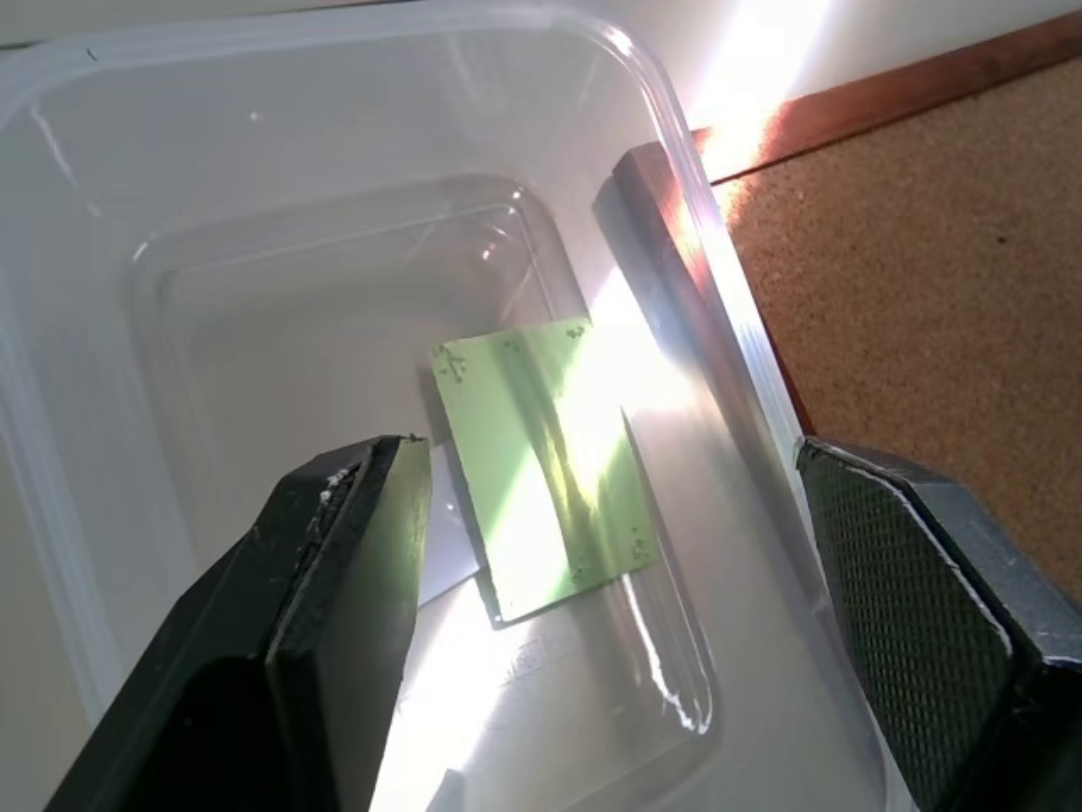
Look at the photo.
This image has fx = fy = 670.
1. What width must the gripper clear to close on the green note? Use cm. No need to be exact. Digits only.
5
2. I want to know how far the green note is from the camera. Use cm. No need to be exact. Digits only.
19
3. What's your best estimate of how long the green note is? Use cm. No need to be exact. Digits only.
8
